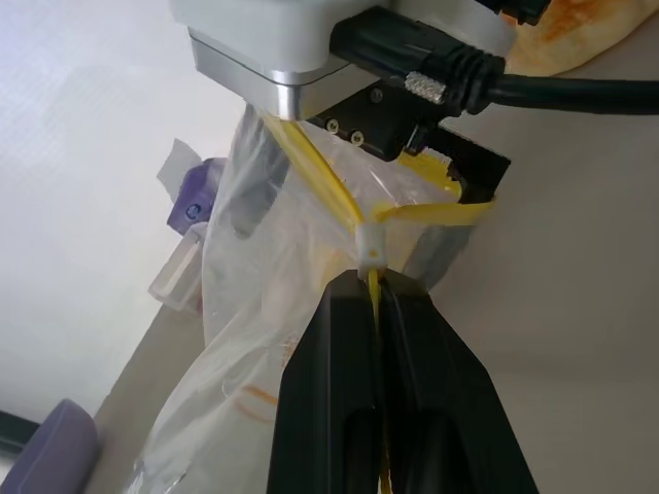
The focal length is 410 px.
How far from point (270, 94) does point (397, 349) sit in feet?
0.194

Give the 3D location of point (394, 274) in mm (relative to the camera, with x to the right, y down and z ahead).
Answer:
(14, 5, 88)

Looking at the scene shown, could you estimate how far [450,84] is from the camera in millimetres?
76

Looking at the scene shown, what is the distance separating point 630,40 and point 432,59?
190mm

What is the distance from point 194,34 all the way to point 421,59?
5.3cm

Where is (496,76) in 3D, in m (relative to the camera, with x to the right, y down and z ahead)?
(0.030, -0.032, 0.074)

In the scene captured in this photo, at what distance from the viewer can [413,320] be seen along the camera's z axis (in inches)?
2.81

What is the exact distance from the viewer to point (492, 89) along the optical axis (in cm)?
7.5

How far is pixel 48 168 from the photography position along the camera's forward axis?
0.703 metres

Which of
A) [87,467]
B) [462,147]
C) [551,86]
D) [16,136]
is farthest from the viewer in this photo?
[16,136]

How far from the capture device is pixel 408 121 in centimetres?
12.9

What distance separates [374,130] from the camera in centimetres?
13.2

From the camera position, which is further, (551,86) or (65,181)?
(65,181)

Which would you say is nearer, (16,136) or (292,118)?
(292,118)

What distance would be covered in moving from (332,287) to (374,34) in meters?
0.050

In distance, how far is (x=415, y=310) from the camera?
2.89 inches

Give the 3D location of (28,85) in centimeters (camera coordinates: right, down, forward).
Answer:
(-51.5, -28.2, 68.6)

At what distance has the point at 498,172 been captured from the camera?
0.486 feet

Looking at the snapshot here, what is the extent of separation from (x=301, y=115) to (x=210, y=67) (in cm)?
2.7

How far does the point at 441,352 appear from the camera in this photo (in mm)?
66

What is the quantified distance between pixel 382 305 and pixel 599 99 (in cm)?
5.2

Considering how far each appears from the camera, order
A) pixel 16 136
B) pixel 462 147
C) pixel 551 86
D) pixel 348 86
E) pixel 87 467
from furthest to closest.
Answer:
1. pixel 16 136
2. pixel 87 467
3. pixel 462 147
4. pixel 348 86
5. pixel 551 86

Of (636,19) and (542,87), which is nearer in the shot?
(542,87)
